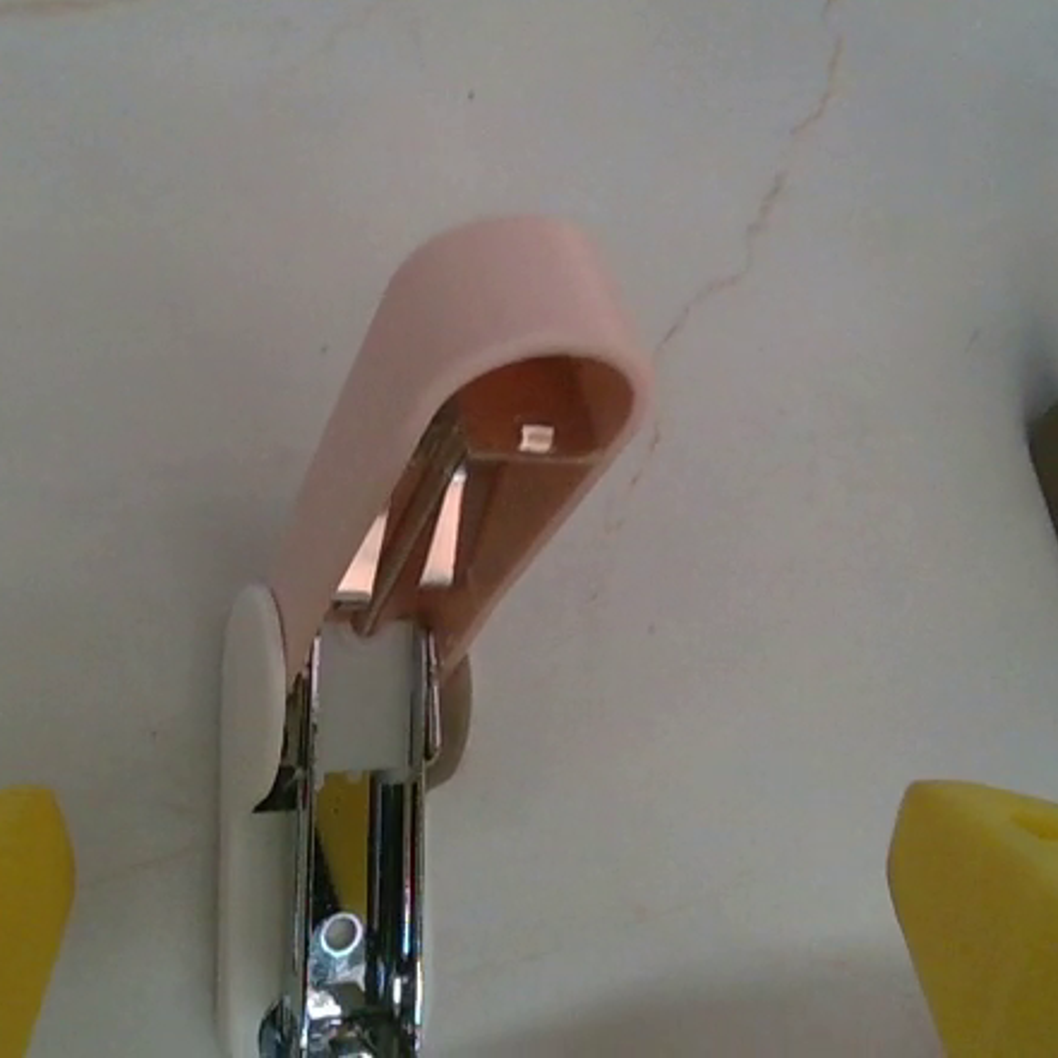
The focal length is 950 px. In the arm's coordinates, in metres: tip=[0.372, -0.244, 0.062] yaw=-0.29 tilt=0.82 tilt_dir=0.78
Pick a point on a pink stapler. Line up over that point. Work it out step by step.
Pink stapler: at (497, 385)
Going straight down, the gripper lands at: (384, 809)
Gap right in the picture ≈ -0.010 m (measured in the arm's xy plane; from this camera angle, the point appears right of the landing spot)
Gap up in the picture ≈ 0.039 m
Picture right, in the arm's axes = (cos(yaw), sin(yaw)) = (cos(-0.29), sin(-0.29)) = (0.958, -0.286)
Picture up, in the arm's axes = (-sin(yaw), cos(yaw)) = (0.286, 0.958)
Move = gap right * picture right + gap up * picture up = -0.010 * (0.958, -0.286) + 0.039 * (0.286, 0.958) = (0.002, 0.040) m
New position = tip + move = (0.372, -0.244) + (0.002, 0.040) = (0.374, -0.204) m
Distance to move = sqrt(0.002^2 + 0.040^2) = 0.040 m
Lined up before moving (within 0.02 m)? 0.040 >= 0.02, so no
